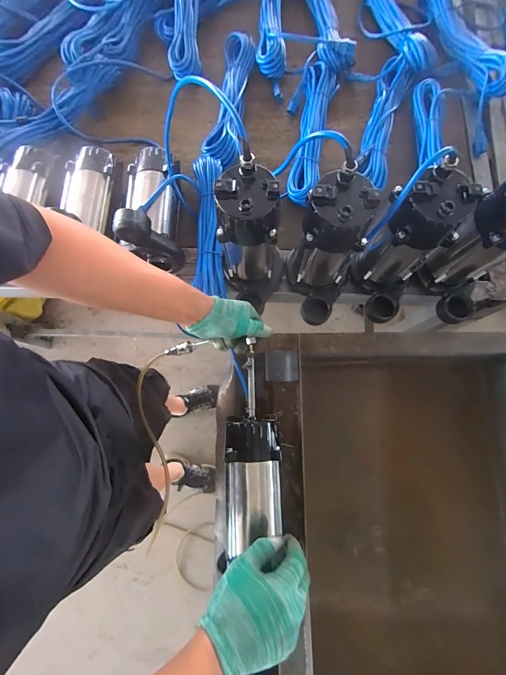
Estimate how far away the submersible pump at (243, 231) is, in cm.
48.1
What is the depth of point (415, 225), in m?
0.41
